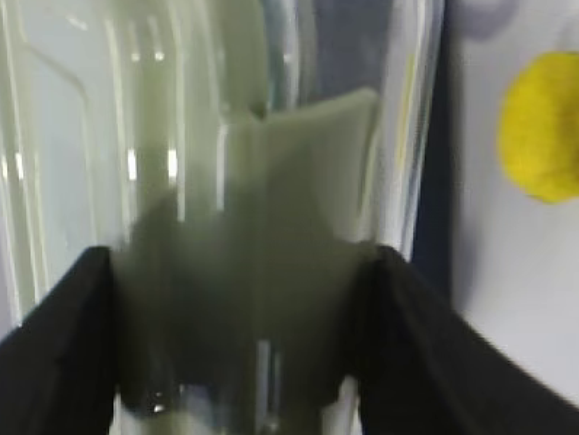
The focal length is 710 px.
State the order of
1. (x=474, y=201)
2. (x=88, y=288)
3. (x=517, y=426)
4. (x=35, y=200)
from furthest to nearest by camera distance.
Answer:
(x=474, y=201)
(x=35, y=200)
(x=88, y=288)
(x=517, y=426)

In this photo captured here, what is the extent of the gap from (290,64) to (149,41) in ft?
0.062

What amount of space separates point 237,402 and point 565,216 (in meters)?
0.298

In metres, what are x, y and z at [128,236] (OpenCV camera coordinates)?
(-0.023, 0.003, 0.103)

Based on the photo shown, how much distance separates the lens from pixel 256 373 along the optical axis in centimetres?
10.5

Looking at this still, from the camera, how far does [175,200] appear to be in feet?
0.317

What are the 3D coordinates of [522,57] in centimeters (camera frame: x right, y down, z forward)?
(12.4, -8.6, 38.5)

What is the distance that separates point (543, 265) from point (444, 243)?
0.226 feet

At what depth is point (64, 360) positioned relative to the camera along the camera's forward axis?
8.5cm

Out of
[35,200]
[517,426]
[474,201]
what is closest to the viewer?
[517,426]

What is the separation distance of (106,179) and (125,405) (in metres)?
0.037

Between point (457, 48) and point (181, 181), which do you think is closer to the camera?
point (181, 181)

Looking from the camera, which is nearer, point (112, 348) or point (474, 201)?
point (112, 348)

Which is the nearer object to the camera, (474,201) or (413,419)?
(413,419)

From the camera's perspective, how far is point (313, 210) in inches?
3.86

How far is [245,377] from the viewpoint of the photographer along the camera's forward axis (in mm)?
105

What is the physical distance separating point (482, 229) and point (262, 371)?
0.335 m

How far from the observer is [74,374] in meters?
0.087

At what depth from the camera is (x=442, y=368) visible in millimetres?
84

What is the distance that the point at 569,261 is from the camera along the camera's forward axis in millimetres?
365

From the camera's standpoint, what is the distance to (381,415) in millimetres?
104

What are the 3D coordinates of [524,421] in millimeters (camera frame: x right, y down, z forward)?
(23, 20, 75)

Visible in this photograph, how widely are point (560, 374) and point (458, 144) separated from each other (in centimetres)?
13.8
